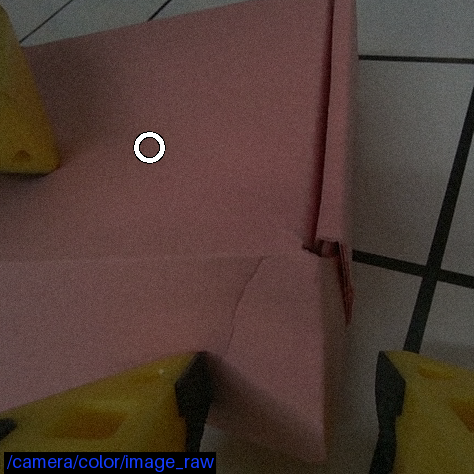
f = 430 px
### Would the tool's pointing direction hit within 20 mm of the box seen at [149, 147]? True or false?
False

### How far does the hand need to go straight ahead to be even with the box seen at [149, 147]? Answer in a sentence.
It's 39 mm.

